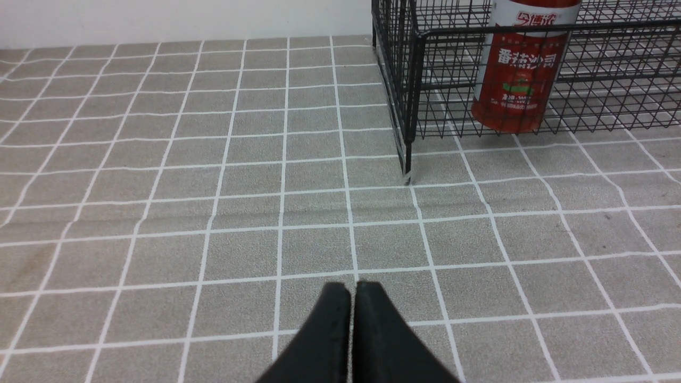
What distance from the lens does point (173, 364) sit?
0.832 feet

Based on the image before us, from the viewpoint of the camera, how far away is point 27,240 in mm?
321

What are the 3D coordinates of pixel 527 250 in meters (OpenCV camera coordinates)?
(0.119, 0.034, 0.311)

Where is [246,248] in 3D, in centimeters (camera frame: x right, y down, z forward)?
(-6.3, 3.3, 31.4)

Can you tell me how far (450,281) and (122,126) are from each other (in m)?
0.316

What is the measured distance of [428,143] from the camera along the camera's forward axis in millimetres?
400

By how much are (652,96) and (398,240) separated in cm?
31.1

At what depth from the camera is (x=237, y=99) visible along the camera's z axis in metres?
0.460

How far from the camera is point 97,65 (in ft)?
1.702

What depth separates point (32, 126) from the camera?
0.430 meters

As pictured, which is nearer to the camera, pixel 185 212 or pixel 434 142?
pixel 185 212

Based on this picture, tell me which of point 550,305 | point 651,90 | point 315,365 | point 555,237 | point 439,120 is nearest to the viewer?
point 315,365

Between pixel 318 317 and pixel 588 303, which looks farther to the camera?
pixel 588 303

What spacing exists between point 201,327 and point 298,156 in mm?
165

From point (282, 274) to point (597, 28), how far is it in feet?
0.773

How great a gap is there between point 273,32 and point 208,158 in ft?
0.785

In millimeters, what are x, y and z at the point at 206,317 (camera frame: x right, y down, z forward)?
(-78, 69, 275)

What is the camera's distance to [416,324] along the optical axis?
0.270 m

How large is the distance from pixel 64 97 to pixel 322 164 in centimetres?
27.7

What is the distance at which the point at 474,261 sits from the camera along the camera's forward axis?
11.97 inches

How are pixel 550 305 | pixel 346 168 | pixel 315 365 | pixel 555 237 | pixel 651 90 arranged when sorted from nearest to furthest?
pixel 315 365 → pixel 550 305 → pixel 555 237 → pixel 346 168 → pixel 651 90

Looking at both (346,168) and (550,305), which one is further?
(346,168)

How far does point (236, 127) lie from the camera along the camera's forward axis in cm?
42.3
